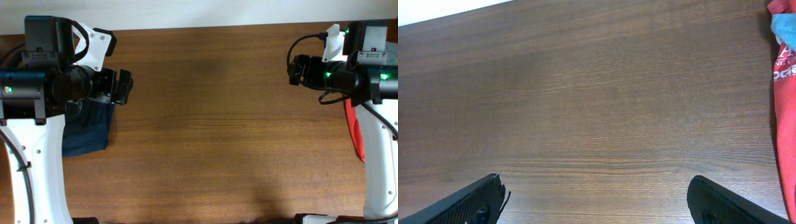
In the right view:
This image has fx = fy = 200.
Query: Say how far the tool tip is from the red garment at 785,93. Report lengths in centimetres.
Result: Around 39.1 cm to the red garment at 785,93.
